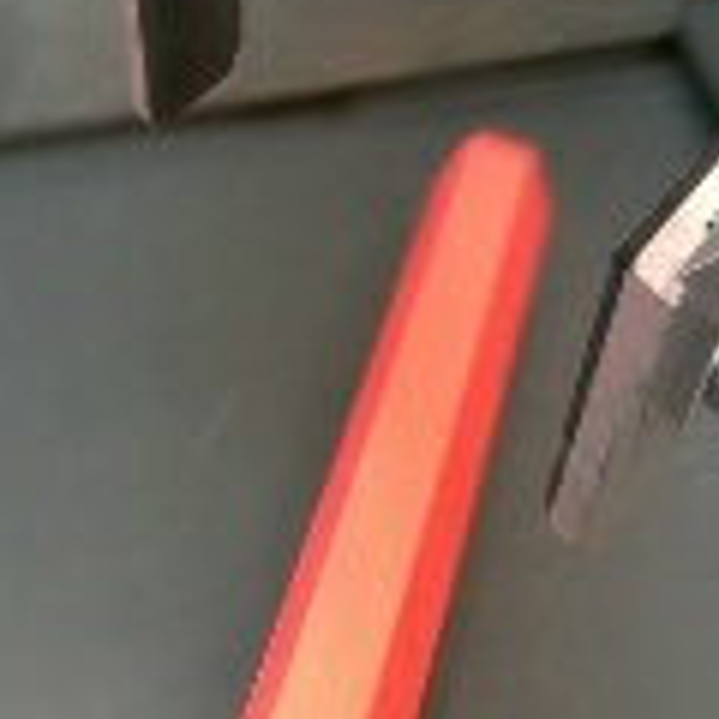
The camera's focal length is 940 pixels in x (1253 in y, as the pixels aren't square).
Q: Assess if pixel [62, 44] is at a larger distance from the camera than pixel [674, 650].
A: yes
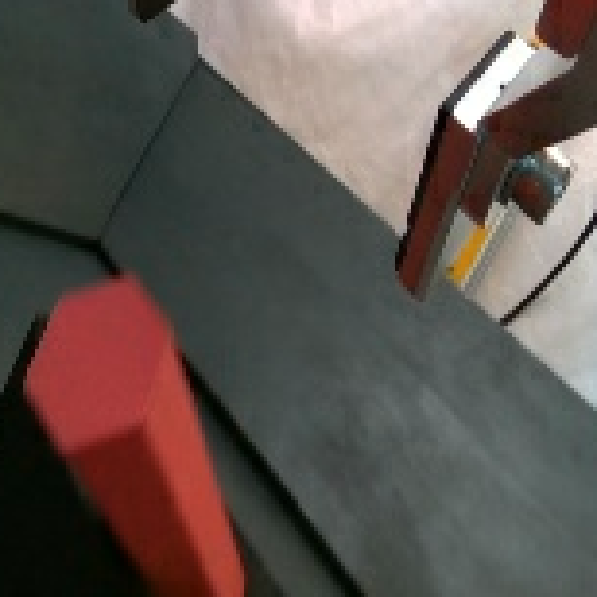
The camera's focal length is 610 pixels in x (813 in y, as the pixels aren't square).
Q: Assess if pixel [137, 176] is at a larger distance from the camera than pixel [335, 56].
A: no
